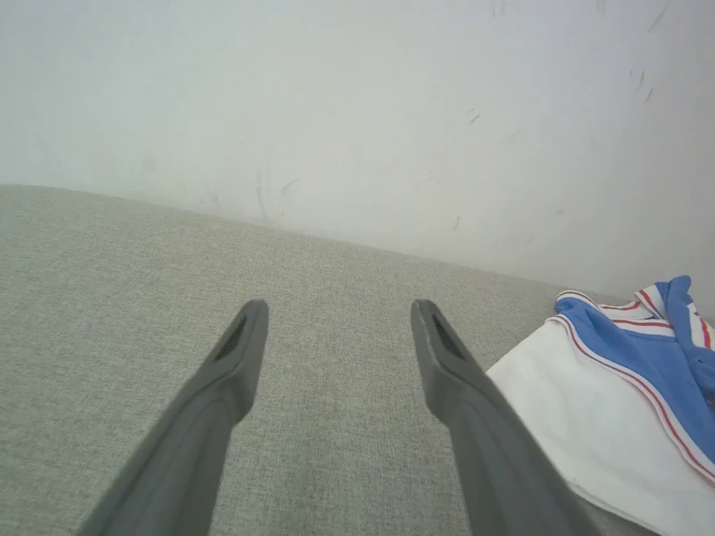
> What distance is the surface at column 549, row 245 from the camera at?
0.509 m.
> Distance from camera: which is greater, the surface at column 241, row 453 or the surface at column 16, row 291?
The surface at column 16, row 291.
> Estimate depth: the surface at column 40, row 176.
0.477 m.
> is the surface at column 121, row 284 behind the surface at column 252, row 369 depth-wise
Yes.
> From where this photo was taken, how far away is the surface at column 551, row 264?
0.524 m.
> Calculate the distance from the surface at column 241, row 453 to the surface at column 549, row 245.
0.489 m.
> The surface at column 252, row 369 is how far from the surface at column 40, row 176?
0.581 m.
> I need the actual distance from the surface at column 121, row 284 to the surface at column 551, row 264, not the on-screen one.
0.522 m.
